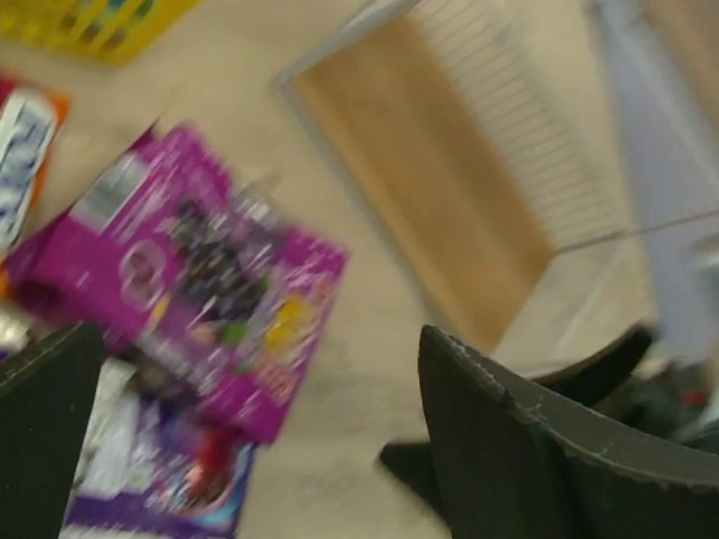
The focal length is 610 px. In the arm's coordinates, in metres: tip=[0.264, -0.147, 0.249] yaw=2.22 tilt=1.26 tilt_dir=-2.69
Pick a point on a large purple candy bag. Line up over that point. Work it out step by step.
Large purple candy bag: pixel (185, 266)
Where the gripper would land: (44, 408)
Error right in the image ≈ 0.052 m
Error up in the image ≈ 0.076 m
Image right, in the arm's axes = (cos(yaw), sin(yaw)) = (cos(2.22), sin(2.22)) = (-0.605, 0.797)
Image up, in the arm's axes = (-sin(yaw), cos(yaw)) = (-0.797, -0.605)
Move = error right · image right + error up · image up = 0.052 · (-0.605, 0.797) + 0.076 · (-0.797, -0.605) = (-0.092, -0.005) m
New position = tip + move = (0.264, -0.147) + (-0.092, -0.005) = (0.172, -0.152) m
Distance to move = √((-0.092)² + (-0.005)²) = 0.092 m
Already lined up (within 0.02 m)? 0.092 ≥ 0.02, so no
